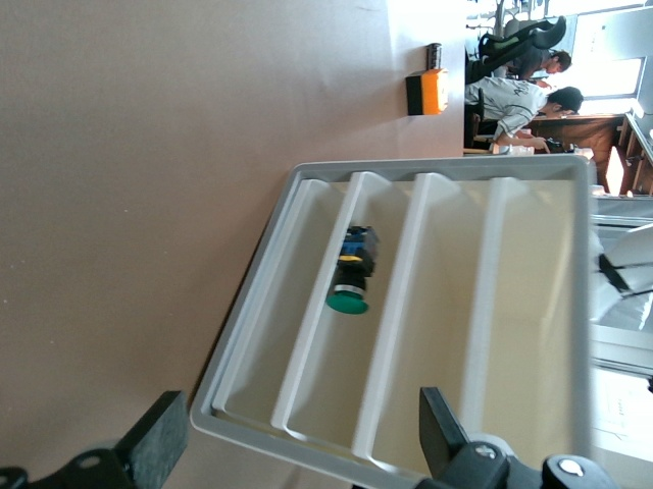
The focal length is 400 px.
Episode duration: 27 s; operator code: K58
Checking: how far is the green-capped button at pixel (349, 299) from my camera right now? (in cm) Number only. 35.4
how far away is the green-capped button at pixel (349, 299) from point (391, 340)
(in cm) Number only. 6.3
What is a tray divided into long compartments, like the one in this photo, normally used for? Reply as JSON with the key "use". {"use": "sorting and storing small items such as cutlery"}
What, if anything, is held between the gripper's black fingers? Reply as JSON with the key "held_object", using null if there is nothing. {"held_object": null}
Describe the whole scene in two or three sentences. A grey-rimmed tray with long pale compartments sits on a brown surface, and a small device with a green round end lies in one of them. An orange and black object stands on the surface beyond the tray, and black gripper fingers show at the bottom edge. The view is turned sideways, with people sitting in a bright room in the background.
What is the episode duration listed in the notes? The episode duration is 27 s.
